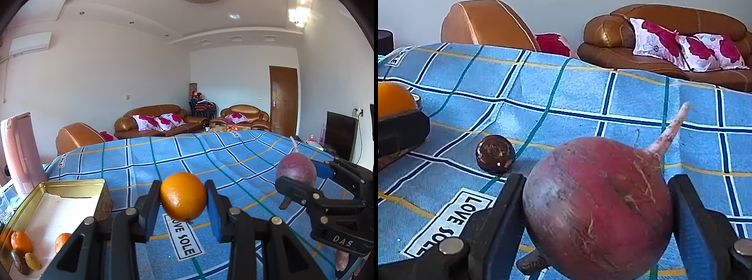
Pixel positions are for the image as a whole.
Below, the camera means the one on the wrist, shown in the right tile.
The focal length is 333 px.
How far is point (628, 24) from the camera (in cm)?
268.7
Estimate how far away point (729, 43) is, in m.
2.971
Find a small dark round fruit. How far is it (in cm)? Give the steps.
Pixel: (495, 154)
Edge pixels: (476, 147), (514, 162)
Apparent size = sqrt((514 - 476)^2 + (162 - 147)^2) = 41 px
Real size ≈ 4.0 cm
Depth = focal length * real size / apparent size = 333 * 4.0 / 41 = 32.5 cm
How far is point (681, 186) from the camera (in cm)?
10.0
